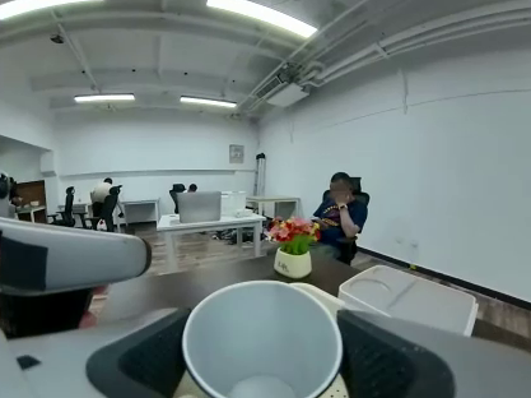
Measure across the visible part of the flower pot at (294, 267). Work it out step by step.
Physical size ≈ 11.9 cm
Opposite edges: (274, 263), (311, 266)
Size in the image = √((311 − 274)² + (266 − 263)²) = 37 px
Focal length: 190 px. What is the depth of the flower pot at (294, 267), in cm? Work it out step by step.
Depth = focal length × physical size / size in the image = 190 × 11.9 / 37 = 61.1 cm
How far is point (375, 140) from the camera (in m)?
2.443
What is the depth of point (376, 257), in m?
2.562
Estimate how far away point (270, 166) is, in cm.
510.3
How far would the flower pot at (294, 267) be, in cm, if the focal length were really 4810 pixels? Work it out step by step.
Depth = focal length × physical size / size in the image = 4810 × 11.9 / 37 = 1547.0 cm
